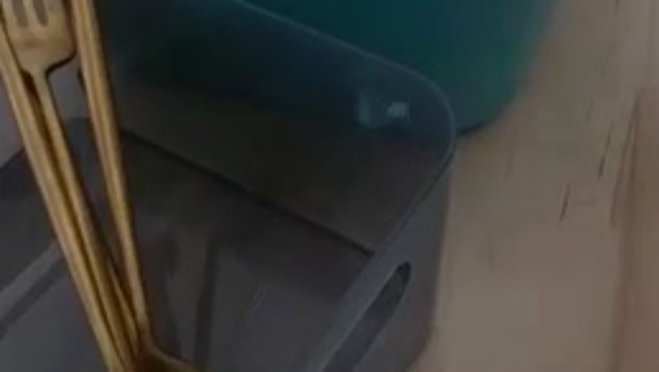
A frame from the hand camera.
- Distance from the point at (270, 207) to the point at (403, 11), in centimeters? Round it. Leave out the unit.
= 8
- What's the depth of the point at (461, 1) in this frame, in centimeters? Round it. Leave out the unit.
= 24
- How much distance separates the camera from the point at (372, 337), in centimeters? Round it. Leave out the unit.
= 21
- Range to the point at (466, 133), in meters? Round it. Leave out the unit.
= 0.30
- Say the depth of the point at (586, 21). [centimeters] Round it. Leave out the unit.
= 33
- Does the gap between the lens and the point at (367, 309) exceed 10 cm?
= Yes
